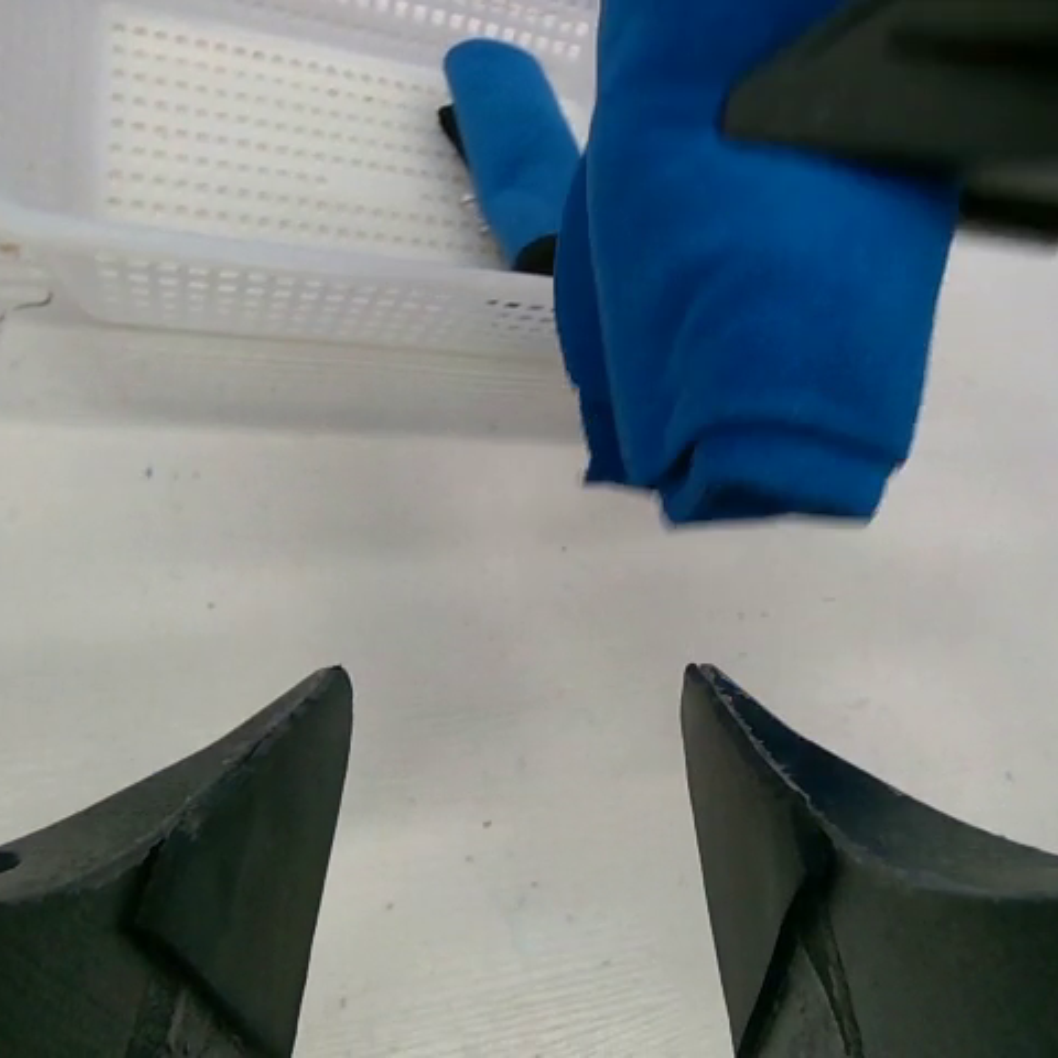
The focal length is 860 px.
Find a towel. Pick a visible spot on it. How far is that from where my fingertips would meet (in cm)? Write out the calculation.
Where the fingertips would meet: at (511, 683), depth ≈ 14.8 cm
Towel: at (752, 287), depth ≈ 17.1 cm
Ahead = object depth − fingertip depth = 17.1 − 14.8 = 2.3 cm
Right of the fingertips ≈ 4.7 cm
Down from the fingertips ≈ -7.5 cm
Straight-line distance = √(ahead² + right² + down²) = √(2.3² + 4.7² + (-7.5)²) = 9.1 cm
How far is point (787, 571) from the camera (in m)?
0.463
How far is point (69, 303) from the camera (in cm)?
36.8
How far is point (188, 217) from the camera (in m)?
0.402
